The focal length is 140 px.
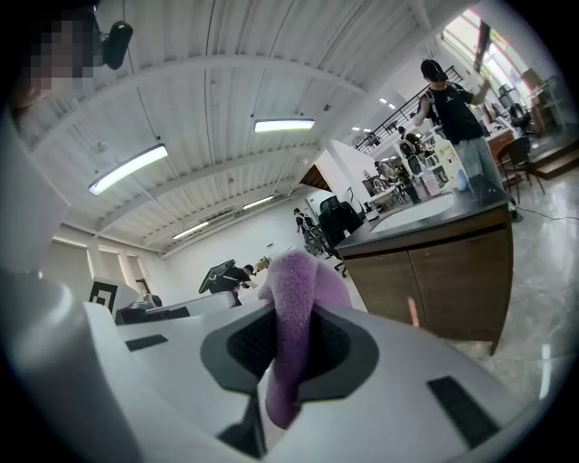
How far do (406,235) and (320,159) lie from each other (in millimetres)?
4184

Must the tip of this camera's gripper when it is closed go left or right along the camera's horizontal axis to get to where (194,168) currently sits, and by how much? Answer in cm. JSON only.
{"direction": "left", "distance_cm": 180.5}

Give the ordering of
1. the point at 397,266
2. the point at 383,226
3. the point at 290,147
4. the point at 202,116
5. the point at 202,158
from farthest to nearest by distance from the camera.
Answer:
the point at 290,147
the point at 202,158
the point at 202,116
the point at 383,226
the point at 397,266

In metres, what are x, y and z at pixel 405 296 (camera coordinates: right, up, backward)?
(0.544, -0.313, -0.507)

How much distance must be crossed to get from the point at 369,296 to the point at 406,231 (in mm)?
492

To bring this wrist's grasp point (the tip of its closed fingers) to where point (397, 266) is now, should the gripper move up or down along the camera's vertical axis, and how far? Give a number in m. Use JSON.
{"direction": "down", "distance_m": 0.102}

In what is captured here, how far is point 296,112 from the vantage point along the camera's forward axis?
6.790 ft

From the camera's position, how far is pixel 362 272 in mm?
695

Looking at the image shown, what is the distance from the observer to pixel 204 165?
7.153ft

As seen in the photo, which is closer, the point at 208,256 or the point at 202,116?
the point at 202,116

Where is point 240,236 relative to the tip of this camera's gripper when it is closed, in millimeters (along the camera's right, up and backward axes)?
(-1720, -124, -4243)

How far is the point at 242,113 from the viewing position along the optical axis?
158.8 cm

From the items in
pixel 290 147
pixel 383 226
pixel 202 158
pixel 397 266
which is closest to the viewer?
pixel 397 266

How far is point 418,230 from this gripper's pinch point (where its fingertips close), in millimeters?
526

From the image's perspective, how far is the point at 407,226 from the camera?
44.0 centimetres

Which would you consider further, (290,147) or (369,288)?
(290,147)

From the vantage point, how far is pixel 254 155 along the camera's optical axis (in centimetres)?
270.9

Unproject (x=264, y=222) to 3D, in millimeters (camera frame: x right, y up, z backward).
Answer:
(-971, 320, -4709)

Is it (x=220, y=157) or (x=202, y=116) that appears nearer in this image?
(x=202, y=116)

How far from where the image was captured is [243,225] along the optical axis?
14.654ft

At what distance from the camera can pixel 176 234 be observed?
130.56 inches

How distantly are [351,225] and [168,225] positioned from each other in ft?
14.89

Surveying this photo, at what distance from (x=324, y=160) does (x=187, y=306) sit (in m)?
4.48

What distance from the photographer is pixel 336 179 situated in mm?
3858

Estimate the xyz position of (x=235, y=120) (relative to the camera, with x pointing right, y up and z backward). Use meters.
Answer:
(-0.866, 1.689, -1.661)

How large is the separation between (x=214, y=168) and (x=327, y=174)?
3132 mm

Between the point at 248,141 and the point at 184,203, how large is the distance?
216.7 centimetres
